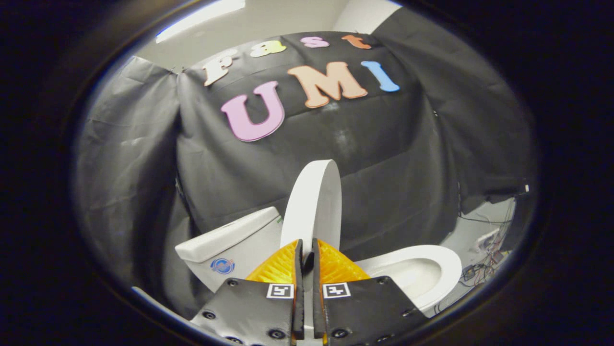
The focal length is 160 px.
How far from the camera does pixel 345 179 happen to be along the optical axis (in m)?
0.653

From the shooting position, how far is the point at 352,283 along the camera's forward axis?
0.216ft

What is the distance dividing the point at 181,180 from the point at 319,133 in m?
0.714

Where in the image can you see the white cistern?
[229,244]

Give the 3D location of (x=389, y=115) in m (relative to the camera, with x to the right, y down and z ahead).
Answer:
(0.396, -0.365, 0.656)

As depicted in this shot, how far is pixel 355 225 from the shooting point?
0.652 m

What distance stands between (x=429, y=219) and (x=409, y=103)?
0.771 m

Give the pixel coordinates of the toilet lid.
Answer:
(313, 202)

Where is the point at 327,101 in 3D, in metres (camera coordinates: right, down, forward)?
(0.076, -0.401, 0.628)

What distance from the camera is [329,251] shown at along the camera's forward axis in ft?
0.378

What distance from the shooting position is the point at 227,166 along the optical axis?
0.637m

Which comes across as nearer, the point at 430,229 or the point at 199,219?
the point at 199,219

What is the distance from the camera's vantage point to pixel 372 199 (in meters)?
0.659

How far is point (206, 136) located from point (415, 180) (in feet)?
3.557

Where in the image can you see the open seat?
(419, 269)

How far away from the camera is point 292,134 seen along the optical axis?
0.643 m

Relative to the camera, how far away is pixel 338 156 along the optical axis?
65.1 centimetres

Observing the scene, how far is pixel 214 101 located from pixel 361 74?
80.4 cm
